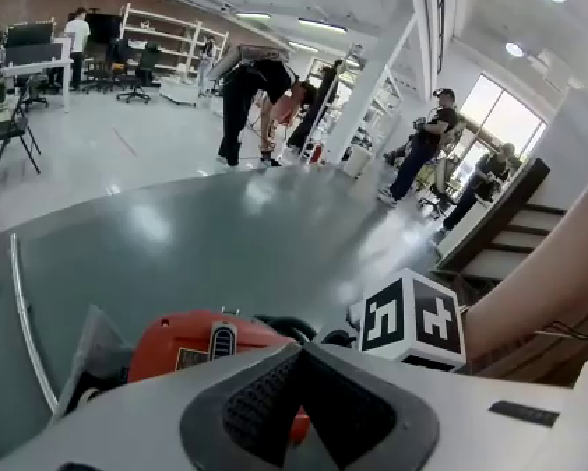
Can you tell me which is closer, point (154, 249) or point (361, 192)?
point (154, 249)

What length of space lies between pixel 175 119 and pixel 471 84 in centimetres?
840.8

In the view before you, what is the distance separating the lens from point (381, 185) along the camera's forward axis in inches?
134.13

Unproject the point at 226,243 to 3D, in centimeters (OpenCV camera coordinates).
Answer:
(-32.6, 4.0, 100.3)

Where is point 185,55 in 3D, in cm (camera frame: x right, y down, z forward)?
(-287.4, -473.8, 423.4)

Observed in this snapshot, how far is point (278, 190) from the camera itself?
165.2 cm

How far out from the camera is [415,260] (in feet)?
5.709

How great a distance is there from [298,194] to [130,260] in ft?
4.255

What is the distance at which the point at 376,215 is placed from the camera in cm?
213.4

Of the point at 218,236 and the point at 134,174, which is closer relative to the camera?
the point at 218,236

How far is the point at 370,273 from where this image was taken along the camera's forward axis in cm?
130.0

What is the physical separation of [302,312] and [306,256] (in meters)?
0.368

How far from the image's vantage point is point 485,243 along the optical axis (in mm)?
1413

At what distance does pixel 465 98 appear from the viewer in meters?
5.025

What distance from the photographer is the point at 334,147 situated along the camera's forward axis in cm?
294.3

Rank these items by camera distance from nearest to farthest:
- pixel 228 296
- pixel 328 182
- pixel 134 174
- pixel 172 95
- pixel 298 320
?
1. pixel 298 320
2. pixel 228 296
3. pixel 134 174
4. pixel 328 182
5. pixel 172 95

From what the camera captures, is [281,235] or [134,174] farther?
[134,174]

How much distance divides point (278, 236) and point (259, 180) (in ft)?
2.151

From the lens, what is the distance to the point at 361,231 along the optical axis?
169.7cm

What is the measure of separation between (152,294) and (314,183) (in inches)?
69.00

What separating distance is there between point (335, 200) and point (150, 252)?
161.2 cm

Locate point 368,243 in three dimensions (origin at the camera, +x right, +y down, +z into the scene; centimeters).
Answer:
(57.7, 6.5, 159.0)

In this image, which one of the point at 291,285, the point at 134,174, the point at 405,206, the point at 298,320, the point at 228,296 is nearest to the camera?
the point at 298,320
